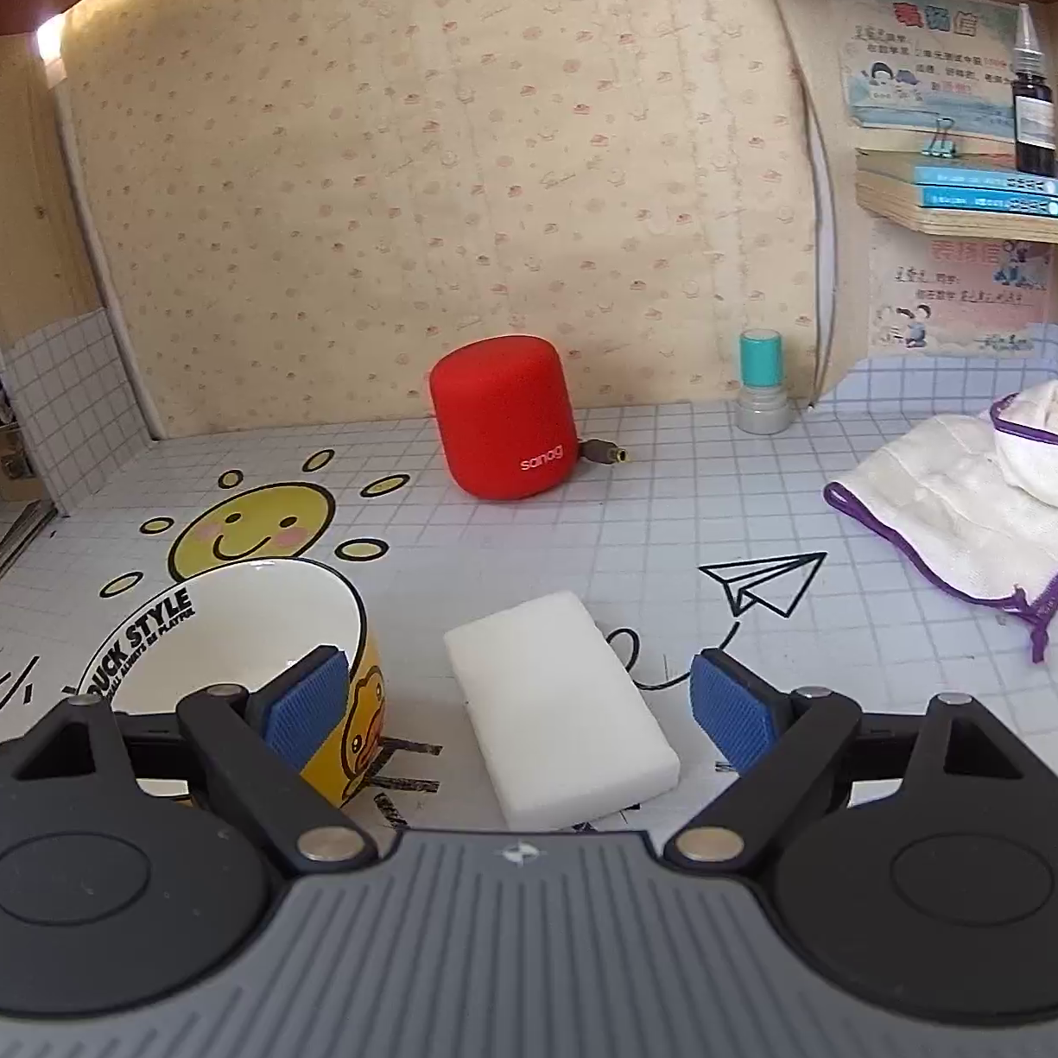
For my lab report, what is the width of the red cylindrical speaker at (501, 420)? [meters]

Approximately 0.07 m

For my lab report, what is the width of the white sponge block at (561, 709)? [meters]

Approximately 0.06 m

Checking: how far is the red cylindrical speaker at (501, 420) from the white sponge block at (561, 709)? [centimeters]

Approximately 18 cm

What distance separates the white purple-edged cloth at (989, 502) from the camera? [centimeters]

Approximately 27 cm

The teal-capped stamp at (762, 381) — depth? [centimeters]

Approximately 38 cm

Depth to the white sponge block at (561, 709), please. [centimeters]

Approximately 22 cm

